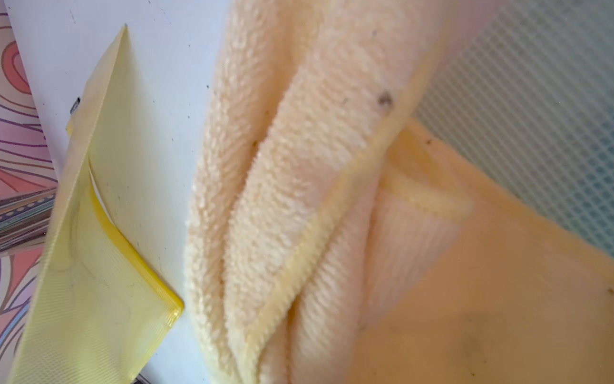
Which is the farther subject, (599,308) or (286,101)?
(599,308)

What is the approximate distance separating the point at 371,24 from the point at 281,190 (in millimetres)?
32

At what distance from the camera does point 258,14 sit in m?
0.064

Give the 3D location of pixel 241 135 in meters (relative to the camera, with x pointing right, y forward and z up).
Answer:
(-0.014, 0.068, 0.011)

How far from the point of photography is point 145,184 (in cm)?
34.9

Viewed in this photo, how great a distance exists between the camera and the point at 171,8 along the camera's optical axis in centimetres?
25.4

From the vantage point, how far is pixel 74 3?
14.81 inches

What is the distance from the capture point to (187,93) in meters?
0.261

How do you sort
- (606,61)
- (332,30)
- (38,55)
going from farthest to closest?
(38,55)
(606,61)
(332,30)

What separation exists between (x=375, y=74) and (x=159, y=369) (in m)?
0.537

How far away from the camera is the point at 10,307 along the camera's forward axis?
0.567m

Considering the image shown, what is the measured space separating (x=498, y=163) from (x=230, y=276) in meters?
0.112

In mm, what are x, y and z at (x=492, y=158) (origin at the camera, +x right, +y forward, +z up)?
(72, 131, 12)

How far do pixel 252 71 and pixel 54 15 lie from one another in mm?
514

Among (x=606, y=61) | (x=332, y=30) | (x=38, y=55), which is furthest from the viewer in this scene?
(x=38, y=55)

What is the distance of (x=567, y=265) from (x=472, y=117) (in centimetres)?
6.1

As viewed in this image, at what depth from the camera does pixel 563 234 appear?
4.64 inches

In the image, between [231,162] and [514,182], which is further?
[514,182]

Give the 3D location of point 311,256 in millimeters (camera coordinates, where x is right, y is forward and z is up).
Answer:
(1, 67, -13)

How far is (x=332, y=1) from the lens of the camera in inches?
2.56

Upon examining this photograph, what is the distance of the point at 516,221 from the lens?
12.6cm

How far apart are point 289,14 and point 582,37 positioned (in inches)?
4.02

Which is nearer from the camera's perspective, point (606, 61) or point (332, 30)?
point (332, 30)
